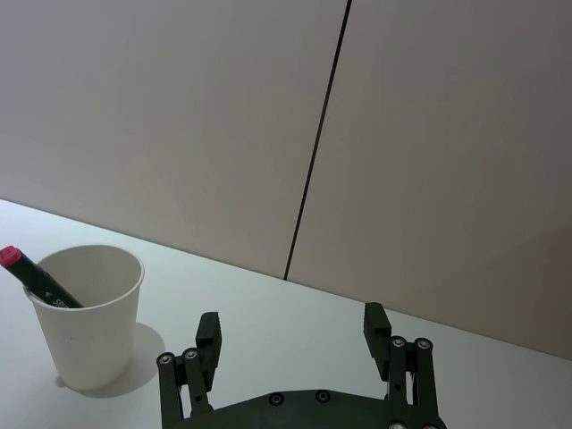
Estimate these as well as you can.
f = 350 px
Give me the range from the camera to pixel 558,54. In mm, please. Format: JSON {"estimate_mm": 333}
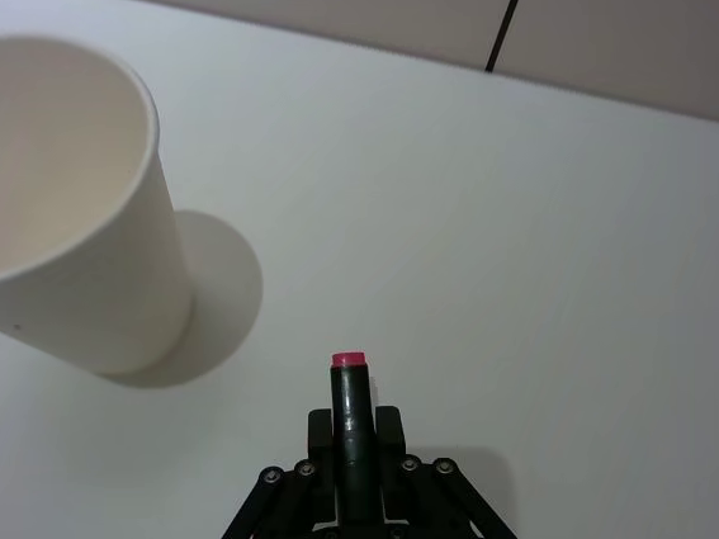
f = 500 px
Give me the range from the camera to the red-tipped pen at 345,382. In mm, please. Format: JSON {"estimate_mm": 163}
